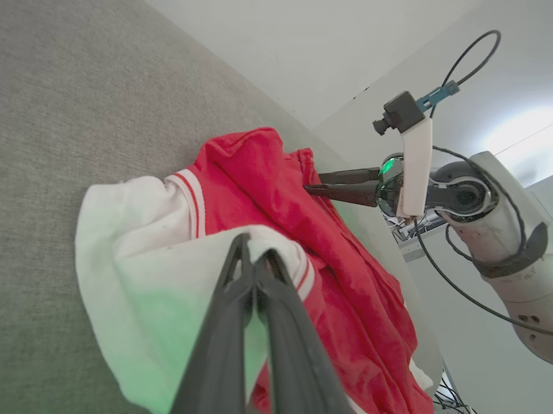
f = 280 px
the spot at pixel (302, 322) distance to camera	0.068m
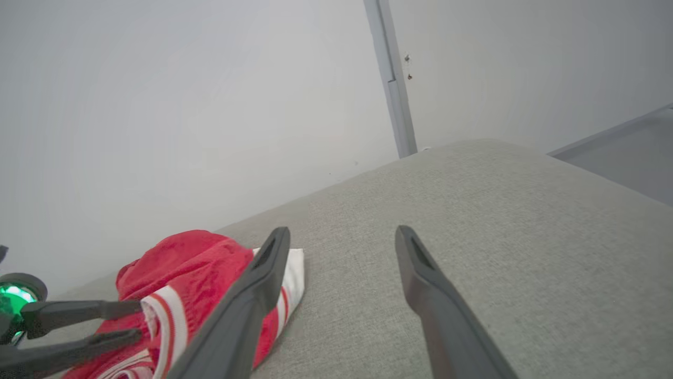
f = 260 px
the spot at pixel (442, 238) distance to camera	0.242m
